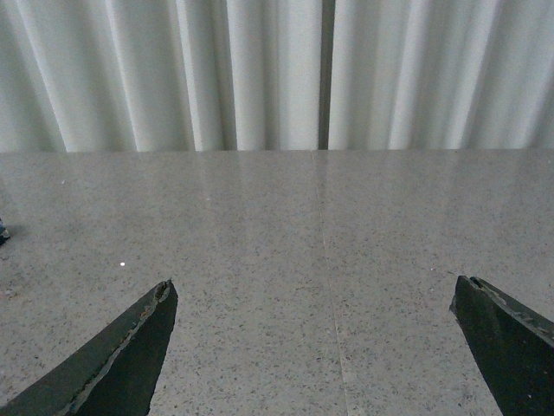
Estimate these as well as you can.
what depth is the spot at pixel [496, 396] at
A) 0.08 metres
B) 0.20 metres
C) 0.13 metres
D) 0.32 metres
A) 0.08 metres
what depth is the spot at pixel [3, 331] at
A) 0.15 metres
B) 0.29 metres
B) 0.29 metres
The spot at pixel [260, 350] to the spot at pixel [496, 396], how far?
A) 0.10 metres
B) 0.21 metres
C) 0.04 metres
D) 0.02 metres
B) 0.21 metres
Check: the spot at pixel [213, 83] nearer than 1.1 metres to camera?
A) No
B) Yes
B) Yes
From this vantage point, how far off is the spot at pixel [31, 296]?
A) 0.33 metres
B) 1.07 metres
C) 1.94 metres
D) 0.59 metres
A) 0.33 metres
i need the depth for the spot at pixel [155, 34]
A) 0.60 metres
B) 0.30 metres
A) 0.60 metres
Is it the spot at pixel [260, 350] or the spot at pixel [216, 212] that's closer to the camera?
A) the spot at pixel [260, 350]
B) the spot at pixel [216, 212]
A) the spot at pixel [260, 350]
